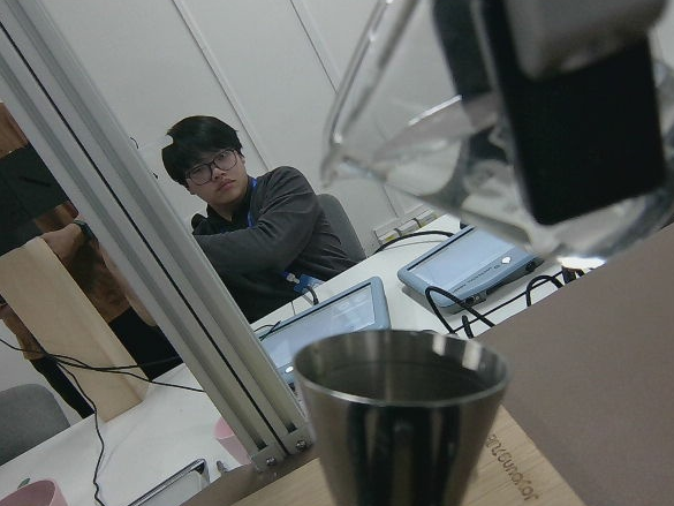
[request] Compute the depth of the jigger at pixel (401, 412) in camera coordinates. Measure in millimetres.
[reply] About 137 millimetres from the camera.
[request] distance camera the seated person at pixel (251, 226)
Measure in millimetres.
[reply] It's roughly 1348 millimetres from the lens.
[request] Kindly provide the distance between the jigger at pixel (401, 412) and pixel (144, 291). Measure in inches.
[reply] The distance is about 14 inches.
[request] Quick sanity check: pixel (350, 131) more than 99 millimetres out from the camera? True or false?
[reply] True.
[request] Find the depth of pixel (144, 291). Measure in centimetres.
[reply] That's 45 centimetres.
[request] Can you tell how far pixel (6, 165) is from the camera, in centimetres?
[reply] Maybe 98 centimetres.
